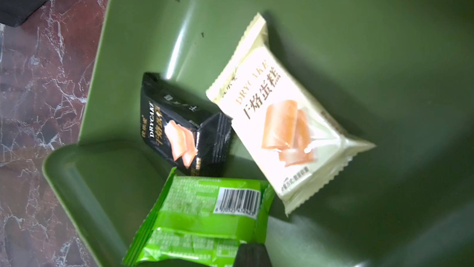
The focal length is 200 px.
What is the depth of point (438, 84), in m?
0.082
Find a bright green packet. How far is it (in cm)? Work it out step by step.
Position in the image: (209, 214)
Endpoints: (147, 216), (266, 233)
Size in the image = sqrt((266 - 147)^2 + (233 - 216)^2) = 120 px
Actual size ≈ 6.7 cm
Distance = focal length * actual size / size in the image = 200 * 6.7 / 120 = 11.2 cm
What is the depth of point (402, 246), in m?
0.094
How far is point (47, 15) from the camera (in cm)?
34.5
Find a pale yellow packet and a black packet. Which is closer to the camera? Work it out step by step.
Pale yellow packet: at (301, 148), depth ≈ 9.6 cm
Black packet: at (164, 109), depth ≈ 13.1 cm
Depths: 9.6 < 13.1
Closer: pale yellow packet
